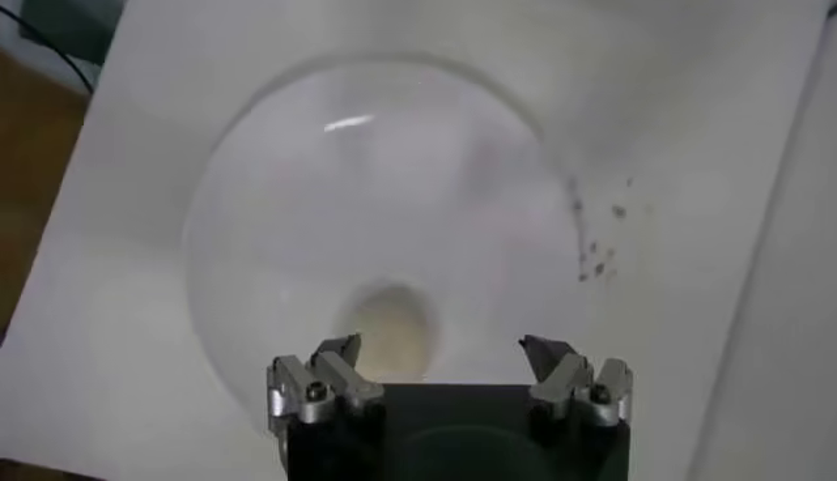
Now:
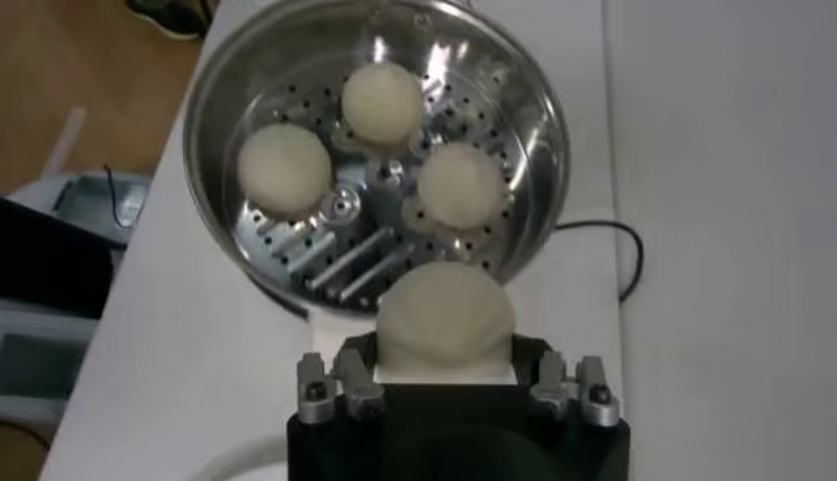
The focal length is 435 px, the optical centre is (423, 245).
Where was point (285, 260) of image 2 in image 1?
out of view
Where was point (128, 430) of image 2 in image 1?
out of view
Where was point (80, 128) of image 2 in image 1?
out of view
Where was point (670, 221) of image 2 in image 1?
out of view
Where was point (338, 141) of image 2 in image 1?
out of view
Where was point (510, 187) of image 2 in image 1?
out of view
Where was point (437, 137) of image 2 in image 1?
out of view
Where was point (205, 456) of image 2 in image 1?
[316, 47]
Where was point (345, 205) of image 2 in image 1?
out of view
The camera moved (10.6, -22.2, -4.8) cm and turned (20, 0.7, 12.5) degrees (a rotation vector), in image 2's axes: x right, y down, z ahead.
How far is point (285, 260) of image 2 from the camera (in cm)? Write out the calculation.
Same point in image 1: out of view, so can't triangulate
Estimated depth ~ 36.1 cm
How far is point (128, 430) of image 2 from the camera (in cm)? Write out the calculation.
Same point in image 1: out of view, so can't triangulate
Estimated depth ~ 43.1 cm
